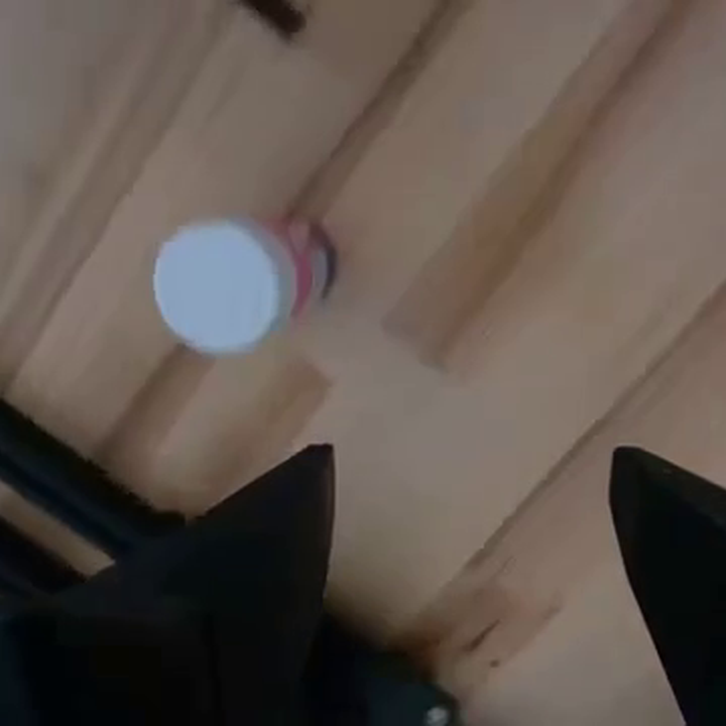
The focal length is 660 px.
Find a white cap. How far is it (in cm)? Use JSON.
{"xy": [224, 273], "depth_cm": 18.0}
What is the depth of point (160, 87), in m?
0.25
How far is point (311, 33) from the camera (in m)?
0.24
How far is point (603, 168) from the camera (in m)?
0.24
